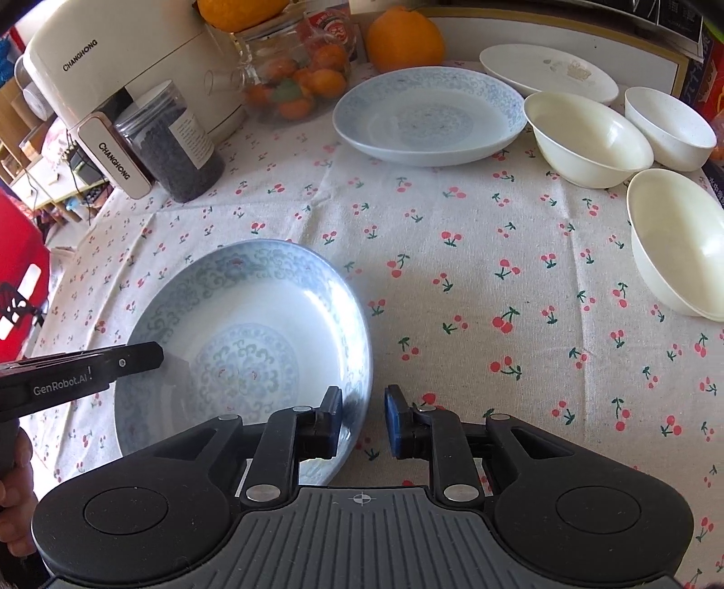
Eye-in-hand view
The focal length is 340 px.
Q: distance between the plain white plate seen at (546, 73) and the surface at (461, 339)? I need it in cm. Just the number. 40.1
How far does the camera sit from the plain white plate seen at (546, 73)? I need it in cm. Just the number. 31.3
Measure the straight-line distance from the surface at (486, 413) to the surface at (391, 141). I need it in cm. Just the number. 23.8
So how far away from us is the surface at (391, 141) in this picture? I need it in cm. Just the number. 27.6
